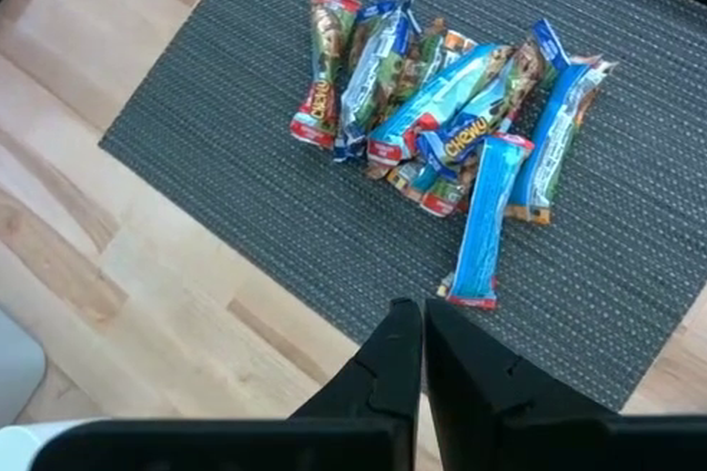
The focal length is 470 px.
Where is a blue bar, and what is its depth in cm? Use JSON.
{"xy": [482, 218], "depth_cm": 32.2}
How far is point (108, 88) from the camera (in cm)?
44.5
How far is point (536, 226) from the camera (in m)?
0.345
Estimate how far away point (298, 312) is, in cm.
37.2
